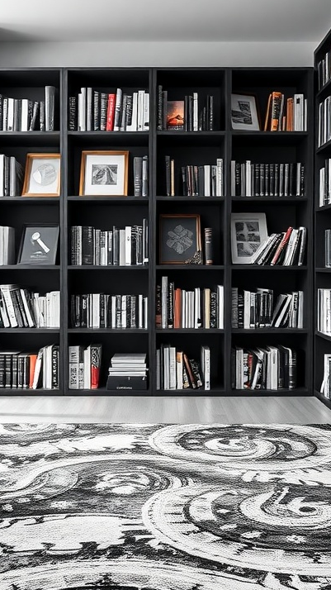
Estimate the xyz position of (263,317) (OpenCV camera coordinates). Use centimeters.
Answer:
(72, 17, 482)

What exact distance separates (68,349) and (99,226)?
1016mm

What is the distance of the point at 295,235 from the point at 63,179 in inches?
68.2

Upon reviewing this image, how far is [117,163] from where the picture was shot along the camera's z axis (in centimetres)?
492

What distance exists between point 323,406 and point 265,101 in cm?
234

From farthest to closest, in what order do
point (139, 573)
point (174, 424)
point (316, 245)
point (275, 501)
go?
1. point (316, 245)
2. point (174, 424)
3. point (275, 501)
4. point (139, 573)

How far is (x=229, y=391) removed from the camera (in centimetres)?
476

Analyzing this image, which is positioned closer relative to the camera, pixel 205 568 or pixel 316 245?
pixel 205 568

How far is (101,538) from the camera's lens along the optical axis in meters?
2.25

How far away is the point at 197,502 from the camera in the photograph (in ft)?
8.50

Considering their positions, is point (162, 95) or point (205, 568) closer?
point (205, 568)

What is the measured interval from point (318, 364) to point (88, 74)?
2687mm

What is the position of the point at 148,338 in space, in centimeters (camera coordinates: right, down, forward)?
(-14, 34, 513)

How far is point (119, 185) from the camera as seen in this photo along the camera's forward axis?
487cm

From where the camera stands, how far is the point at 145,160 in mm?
4764

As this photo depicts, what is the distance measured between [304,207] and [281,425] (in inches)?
68.9

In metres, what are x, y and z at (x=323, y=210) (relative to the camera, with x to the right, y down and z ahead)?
(1.10, -0.59, 4.56)

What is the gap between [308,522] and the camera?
2.40m

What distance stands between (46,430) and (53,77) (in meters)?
2.65

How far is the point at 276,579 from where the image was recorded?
1.96 m

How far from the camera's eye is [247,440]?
3550 mm

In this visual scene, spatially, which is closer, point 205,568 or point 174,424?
point 205,568

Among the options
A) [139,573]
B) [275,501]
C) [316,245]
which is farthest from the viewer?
[316,245]
